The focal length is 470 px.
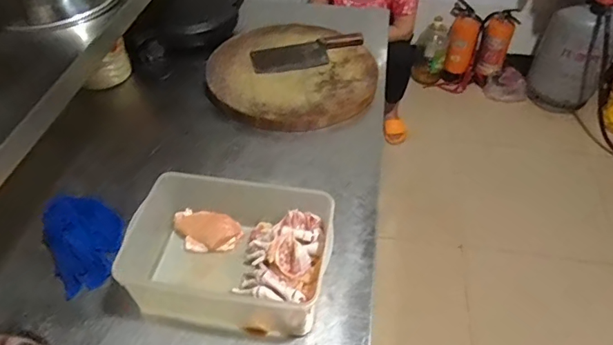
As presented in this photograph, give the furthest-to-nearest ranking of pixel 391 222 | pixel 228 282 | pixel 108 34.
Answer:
pixel 391 222 > pixel 108 34 > pixel 228 282

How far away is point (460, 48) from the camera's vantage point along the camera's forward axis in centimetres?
240.5

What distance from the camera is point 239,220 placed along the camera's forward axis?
2.858 ft

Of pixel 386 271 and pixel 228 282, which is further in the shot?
pixel 386 271

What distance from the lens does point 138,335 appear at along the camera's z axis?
2.421 ft

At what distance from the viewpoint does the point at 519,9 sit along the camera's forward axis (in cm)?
227.4

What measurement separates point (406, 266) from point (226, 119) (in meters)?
0.938

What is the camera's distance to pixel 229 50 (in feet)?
4.209

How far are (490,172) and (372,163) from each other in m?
1.122

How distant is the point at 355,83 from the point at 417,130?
1.137 metres

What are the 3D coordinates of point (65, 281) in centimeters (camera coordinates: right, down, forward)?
(-40.0, 18.1, 78.5)

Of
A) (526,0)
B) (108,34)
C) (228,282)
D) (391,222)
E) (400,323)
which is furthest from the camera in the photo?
(526,0)

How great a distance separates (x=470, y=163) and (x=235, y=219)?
143.3 centimetres

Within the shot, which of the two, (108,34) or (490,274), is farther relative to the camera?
(490,274)

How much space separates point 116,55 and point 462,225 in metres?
1.334

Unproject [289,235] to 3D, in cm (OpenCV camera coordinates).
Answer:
(-2.8, 10.3, 77.3)

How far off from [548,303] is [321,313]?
1.230 m

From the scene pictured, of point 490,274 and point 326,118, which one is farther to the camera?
point 490,274

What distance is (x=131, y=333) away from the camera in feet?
2.430

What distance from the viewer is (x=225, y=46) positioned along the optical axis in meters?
1.307

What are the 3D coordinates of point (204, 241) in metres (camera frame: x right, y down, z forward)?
(-0.180, 0.123, 0.836)

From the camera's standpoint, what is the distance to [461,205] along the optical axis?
1.854m

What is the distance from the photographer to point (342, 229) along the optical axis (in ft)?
2.827
